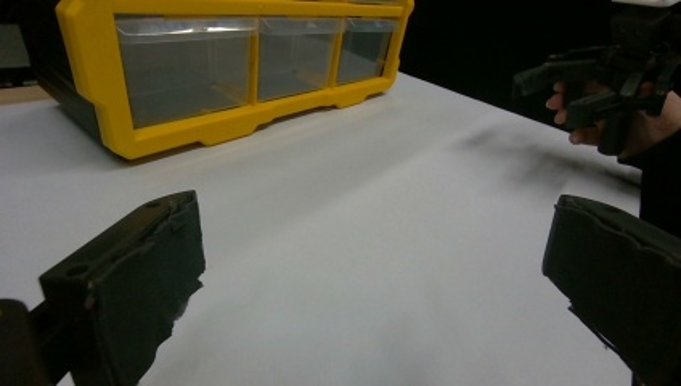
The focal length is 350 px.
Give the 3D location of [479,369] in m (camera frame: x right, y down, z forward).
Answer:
(0.073, 0.093, 0.183)

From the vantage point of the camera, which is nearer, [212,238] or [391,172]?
[212,238]

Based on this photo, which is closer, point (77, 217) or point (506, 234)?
point (77, 217)

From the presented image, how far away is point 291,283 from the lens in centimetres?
20.6

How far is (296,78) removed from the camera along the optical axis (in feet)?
1.258

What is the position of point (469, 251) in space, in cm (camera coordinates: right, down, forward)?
(9.6, 4.3, 25.9)

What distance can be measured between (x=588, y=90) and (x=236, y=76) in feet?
1.205

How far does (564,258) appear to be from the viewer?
0.082 metres

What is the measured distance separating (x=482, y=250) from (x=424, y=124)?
0.232 meters

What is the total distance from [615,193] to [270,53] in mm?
400

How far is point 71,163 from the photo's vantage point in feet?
0.860

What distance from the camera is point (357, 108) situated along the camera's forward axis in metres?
0.461

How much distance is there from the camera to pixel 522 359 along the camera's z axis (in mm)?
192

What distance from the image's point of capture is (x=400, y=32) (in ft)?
1.582

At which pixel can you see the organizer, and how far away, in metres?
(224, 73), 0.309 metres

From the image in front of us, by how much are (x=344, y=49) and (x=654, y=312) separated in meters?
0.414

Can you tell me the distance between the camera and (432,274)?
0.767ft

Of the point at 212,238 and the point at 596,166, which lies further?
the point at 596,166
